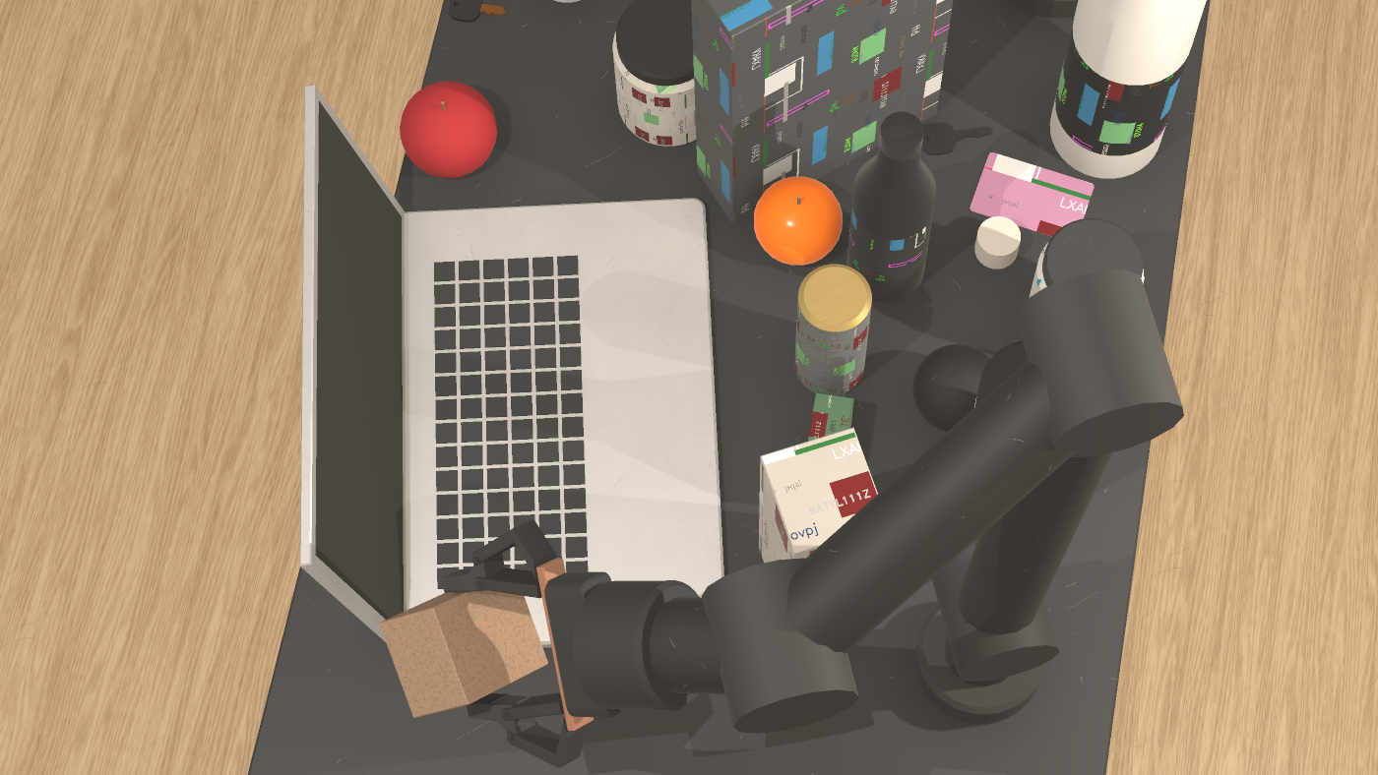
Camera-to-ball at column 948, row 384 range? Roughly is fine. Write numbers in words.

one hundred ninety-five centimetres

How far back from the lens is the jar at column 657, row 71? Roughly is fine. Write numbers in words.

two hundred centimetres

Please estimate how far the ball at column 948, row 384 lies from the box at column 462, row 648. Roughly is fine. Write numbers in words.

fifty-two centimetres

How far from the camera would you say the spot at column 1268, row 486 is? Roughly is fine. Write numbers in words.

two hundred eighty-one centimetres

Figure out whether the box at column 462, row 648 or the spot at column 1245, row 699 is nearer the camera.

the box at column 462, row 648

